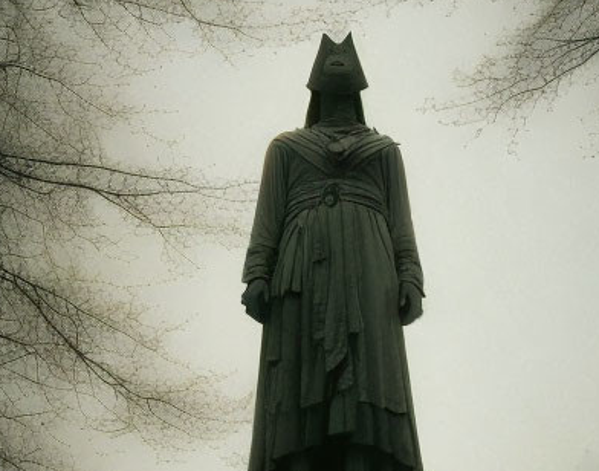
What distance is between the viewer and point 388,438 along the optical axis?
21.8 feet

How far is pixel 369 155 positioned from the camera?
746 cm

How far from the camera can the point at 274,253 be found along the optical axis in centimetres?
734

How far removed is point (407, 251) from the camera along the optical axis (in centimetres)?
733

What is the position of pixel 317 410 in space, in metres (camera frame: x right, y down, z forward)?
(0.10, 0.97, 6.68)

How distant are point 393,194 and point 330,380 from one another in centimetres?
136

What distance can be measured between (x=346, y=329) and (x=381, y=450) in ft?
2.32

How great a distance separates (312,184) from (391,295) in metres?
0.87

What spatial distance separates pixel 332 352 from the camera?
6766 millimetres

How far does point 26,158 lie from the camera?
10419 millimetres

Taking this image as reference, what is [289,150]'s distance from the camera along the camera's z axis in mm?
7560

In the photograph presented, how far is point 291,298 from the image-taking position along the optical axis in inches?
278

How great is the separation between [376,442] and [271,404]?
67 cm

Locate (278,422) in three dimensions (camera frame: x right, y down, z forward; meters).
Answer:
(-0.12, 1.05, 6.73)

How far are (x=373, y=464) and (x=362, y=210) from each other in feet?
5.04

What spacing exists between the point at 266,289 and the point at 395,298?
765mm

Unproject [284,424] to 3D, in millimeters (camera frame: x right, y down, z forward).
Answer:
(-81, 1055, 6706)

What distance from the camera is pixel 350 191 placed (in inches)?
288
